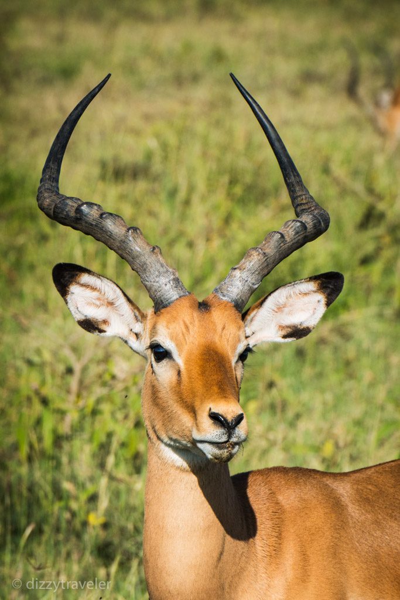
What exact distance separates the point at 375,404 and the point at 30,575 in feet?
11.6

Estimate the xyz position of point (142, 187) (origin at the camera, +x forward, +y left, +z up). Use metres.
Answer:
(14.73, 0.59, 1.14)

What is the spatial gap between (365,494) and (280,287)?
0.98 metres

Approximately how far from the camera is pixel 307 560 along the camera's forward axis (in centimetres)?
566

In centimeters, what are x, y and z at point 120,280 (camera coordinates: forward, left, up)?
(1220, 67, 16)

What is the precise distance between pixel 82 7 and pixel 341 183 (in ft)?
74.8

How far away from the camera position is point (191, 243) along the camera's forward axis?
12.4 m

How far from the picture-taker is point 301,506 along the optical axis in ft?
19.7

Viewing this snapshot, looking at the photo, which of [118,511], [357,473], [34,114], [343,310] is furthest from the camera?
[34,114]

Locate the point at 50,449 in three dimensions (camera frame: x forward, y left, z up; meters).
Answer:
(8.46, 0.87, -0.87)

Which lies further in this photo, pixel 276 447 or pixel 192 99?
pixel 192 99

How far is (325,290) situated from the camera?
616cm

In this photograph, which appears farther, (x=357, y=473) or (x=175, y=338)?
(x=357, y=473)

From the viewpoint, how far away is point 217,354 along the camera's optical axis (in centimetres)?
524

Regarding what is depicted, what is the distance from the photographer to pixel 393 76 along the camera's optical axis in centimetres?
2748

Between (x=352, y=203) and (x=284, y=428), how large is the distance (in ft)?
18.7

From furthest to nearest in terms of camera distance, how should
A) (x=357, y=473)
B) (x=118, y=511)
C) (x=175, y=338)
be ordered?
(x=118, y=511), (x=357, y=473), (x=175, y=338)

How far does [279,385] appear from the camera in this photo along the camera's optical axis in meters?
10.2

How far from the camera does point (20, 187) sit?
15.0m

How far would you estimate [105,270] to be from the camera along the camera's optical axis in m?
12.5

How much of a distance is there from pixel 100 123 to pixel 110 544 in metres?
13.2

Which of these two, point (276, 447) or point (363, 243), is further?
point (363, 243)

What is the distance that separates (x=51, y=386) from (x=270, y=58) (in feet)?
72.7
